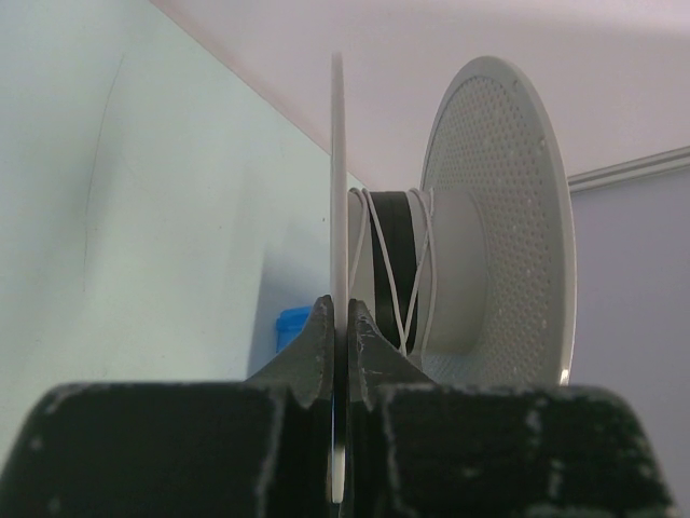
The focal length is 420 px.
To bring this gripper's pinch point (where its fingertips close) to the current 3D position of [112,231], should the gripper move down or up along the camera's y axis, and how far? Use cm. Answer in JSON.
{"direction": "up", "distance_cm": 4.7}

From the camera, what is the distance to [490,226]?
0.20 metres

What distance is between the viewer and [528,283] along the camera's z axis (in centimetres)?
16.6

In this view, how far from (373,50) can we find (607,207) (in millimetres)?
580

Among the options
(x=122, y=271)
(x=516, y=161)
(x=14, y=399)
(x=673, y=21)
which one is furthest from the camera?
(x=673, y=21)

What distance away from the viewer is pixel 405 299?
204 mm

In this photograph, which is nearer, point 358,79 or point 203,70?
point 203,70

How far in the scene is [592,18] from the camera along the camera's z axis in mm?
515

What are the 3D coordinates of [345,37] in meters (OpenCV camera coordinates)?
(-0.004, -0.291, 0.542)

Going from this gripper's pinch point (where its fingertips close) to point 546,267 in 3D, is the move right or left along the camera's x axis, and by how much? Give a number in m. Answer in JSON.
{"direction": "right", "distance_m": 0.075}

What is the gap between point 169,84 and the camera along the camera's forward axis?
0.48 metres

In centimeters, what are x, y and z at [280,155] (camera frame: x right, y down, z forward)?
(-10.4, -16.2, 64.3)

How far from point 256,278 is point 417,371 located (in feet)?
1.59

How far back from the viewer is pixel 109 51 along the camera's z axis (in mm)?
424

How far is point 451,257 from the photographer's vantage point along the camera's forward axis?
0.20 metres

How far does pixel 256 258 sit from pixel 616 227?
0.70 metres

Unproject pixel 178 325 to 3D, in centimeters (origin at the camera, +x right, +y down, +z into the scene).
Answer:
(-17.9, 6.6, 44.0)

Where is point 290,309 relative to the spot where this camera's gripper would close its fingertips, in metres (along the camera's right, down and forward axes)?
(-0.078, 0.047, 0.429)

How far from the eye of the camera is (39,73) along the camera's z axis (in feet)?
1.19

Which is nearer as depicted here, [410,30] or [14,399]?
[14,399]

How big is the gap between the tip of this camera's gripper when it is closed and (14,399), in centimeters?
30.5

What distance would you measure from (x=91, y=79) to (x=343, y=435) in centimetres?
44.6

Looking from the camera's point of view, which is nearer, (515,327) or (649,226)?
(515,327)

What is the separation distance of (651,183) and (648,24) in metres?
0.38

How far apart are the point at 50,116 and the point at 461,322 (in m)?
0.39

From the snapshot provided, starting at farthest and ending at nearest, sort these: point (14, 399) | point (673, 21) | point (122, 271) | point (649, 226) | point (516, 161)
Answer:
point (649, 226)
point (673, 21)
point (122, 271)
point (14, 399)
point (516, 161)

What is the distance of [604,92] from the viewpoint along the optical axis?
632mm
